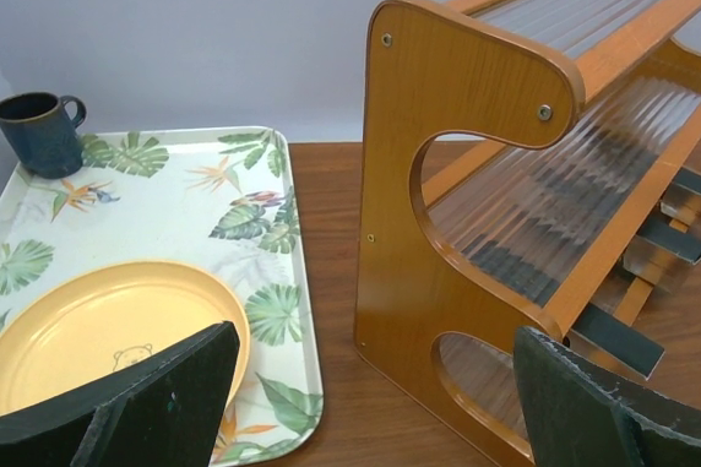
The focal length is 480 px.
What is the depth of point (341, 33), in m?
0.594
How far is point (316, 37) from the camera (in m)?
0.592
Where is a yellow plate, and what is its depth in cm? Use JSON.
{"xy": [118, 314], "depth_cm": 42.8}
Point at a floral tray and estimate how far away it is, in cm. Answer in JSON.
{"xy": [200, 197], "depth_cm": 55.4}
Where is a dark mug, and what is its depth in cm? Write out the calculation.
Position in the image: (39, 130)
Opposite edges: (42, 92), (42, 177)
Span in the image = 177 − 92 = 85 px
Real span ≈ 9.5 cm
Depth = focal length × real span / span in the image = 480 × 9.5 / 85 = 53.6 cm
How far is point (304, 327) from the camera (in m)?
0.442
